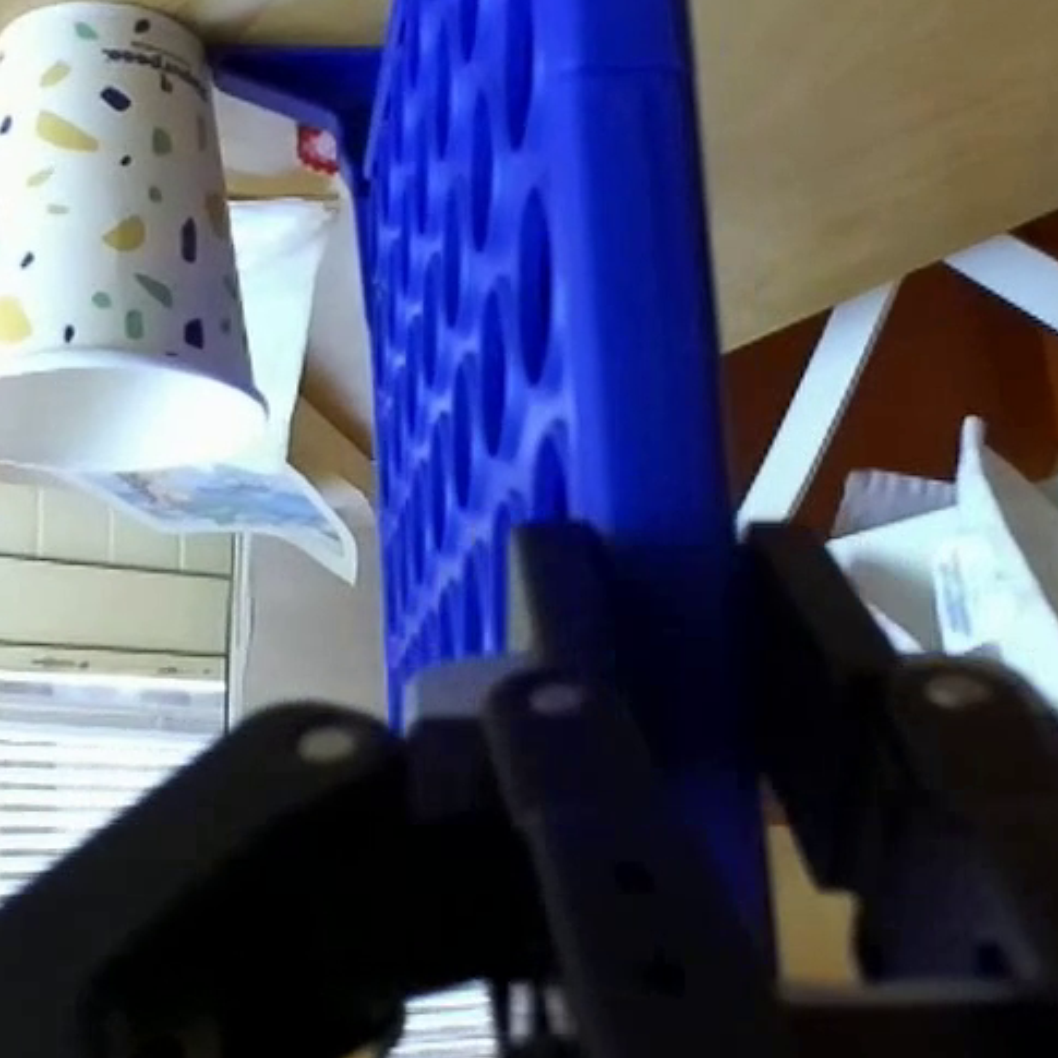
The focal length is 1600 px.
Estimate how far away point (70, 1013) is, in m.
0.092
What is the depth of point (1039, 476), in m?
0.729
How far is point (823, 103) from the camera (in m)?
0.495
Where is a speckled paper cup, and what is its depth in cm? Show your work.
Pixel: (94, 382)
Endpoints: (98, 3), (98, 470)
Apparent size = 470 - 3 = 467 px
True size ≈ 13.0 cm
Depth = focal length × true size / apparent size = 1600 × 13.0 / 467 = 44.5 cm
